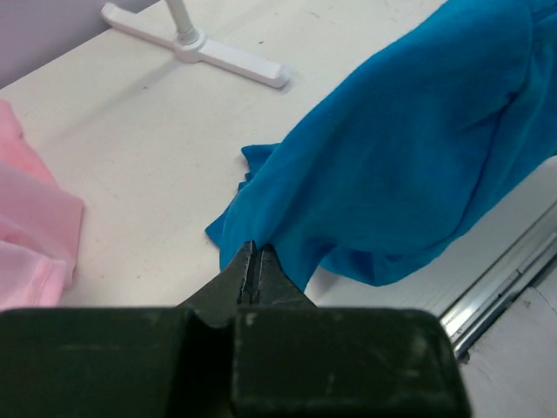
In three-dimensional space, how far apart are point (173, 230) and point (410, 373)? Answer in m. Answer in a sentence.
The 3D distance between point (173, 230) and point (410, 373) comes to 0.443 metres.

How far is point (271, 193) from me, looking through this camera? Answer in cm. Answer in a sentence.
The distance from the camera to point (271, 193) is 13.6 centimetres.

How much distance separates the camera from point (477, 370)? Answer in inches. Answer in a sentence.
From the viewpoint of this photo, point (477, 370) is 14.2 inches away.

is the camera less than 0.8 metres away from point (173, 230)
Yes.

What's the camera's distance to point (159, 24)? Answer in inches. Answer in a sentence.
The distance between the lens and point (159, 24) is 22.9 inches.

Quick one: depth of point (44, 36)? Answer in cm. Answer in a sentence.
The camera sees point (44, 36) at a depth of 57.0 centimetres.

